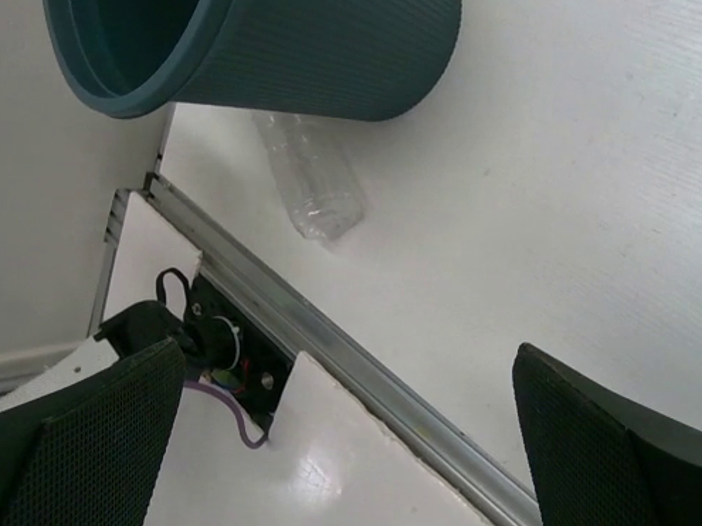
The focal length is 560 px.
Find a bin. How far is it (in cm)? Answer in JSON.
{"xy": [328, 24], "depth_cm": 33.8}
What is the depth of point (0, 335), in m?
0.815
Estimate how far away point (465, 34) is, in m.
0.449
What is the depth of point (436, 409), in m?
0.497
